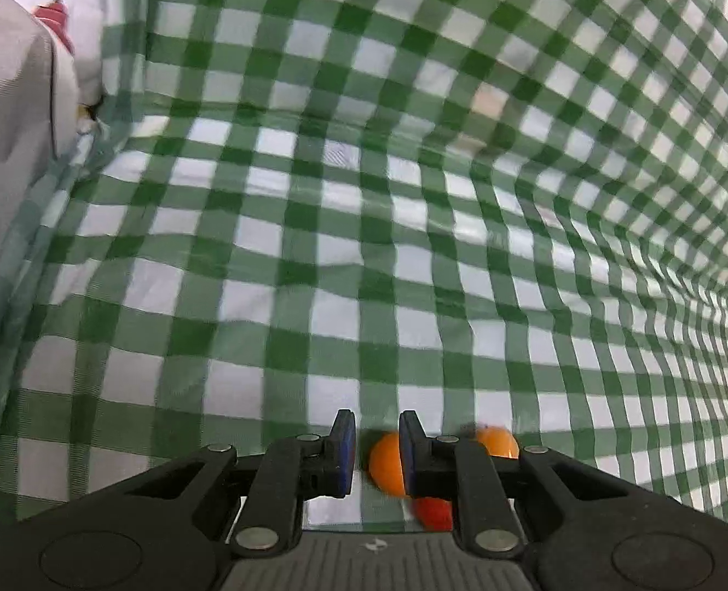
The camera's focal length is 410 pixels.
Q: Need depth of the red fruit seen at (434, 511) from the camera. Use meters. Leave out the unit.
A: 0.208
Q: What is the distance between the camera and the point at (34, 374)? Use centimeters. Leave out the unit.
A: 17.0
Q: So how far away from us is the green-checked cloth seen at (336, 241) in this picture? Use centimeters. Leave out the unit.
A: 30.8
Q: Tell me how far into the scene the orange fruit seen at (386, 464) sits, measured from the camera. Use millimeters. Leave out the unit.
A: 213
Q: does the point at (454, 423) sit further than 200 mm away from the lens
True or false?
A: True.
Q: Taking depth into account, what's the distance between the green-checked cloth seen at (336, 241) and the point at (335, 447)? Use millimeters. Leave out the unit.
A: 218
